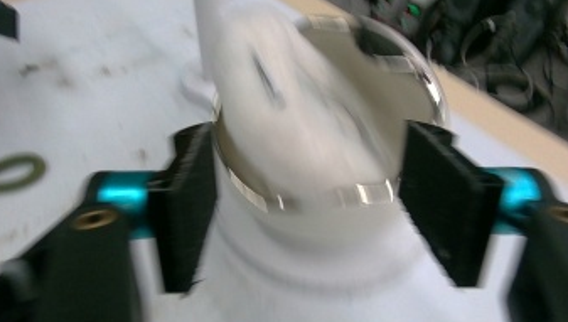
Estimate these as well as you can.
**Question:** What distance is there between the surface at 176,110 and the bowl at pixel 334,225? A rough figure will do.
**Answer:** 200 millimeters

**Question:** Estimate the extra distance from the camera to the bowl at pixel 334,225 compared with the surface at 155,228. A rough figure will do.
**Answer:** 102 millimeters

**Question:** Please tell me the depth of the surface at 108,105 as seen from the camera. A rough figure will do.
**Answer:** 322 millimeters

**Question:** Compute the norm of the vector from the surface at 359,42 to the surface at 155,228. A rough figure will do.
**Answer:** 168 millimeters

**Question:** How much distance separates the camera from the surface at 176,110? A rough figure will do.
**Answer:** 321 millimeters

